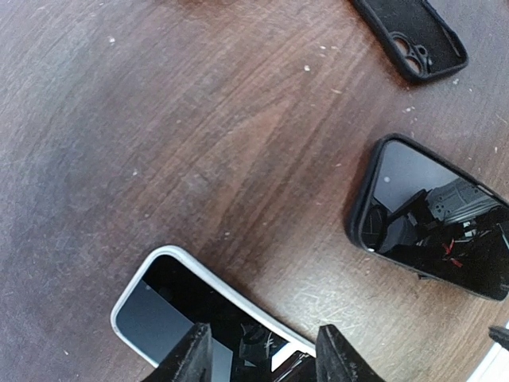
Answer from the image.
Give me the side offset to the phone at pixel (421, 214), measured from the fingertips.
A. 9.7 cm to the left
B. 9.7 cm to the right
B.
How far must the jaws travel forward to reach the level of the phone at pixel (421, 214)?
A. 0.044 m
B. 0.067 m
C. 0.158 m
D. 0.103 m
B.
